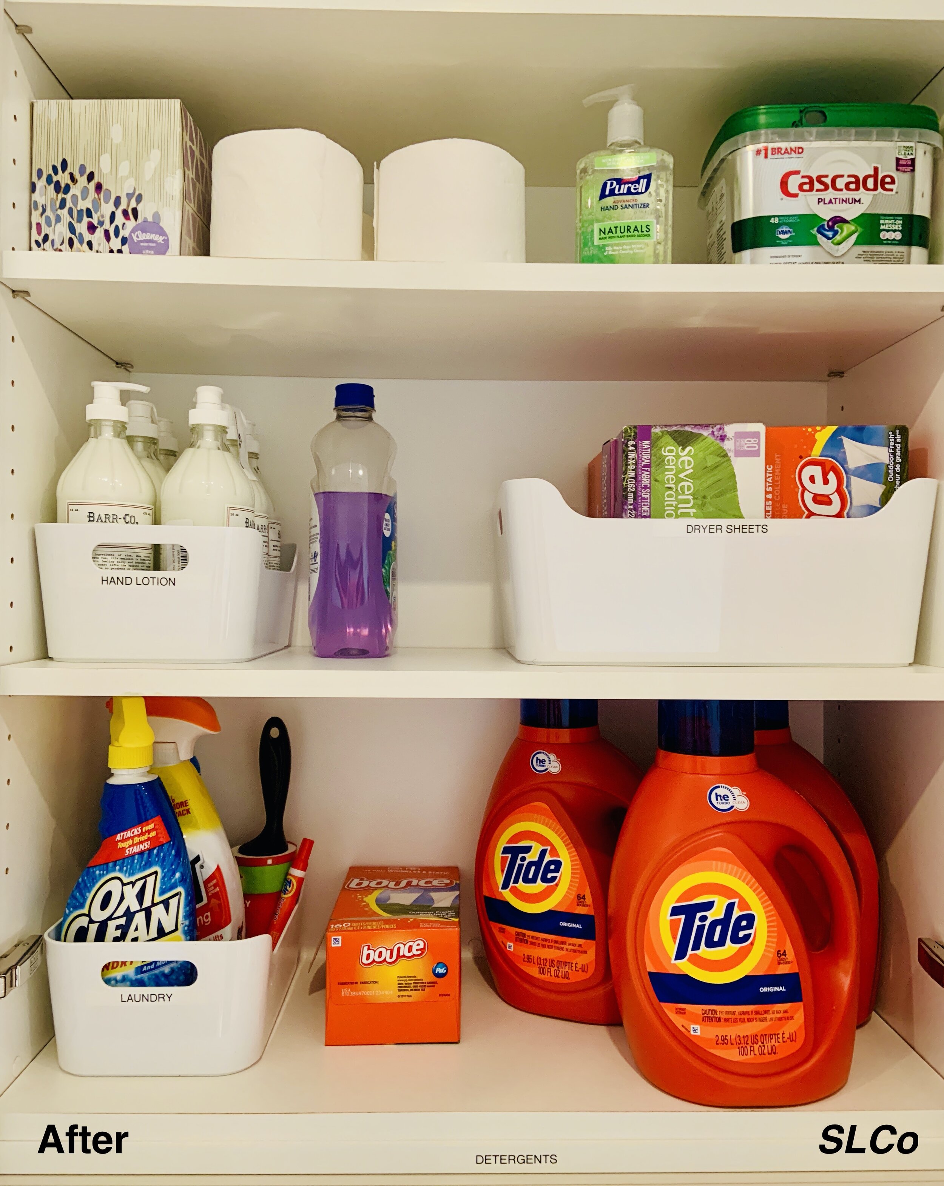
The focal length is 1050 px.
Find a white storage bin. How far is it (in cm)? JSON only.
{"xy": [164, 601], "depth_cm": 76.9}
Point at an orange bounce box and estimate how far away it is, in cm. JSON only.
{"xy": [394, 957], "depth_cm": 83.2}
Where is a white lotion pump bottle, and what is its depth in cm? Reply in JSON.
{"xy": [108, 481], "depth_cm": 79.2}
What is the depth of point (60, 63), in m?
0.819
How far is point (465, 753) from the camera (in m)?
1.000
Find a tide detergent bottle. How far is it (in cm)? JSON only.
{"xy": [731, 924], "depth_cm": 76.7}
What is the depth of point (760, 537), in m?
0.767
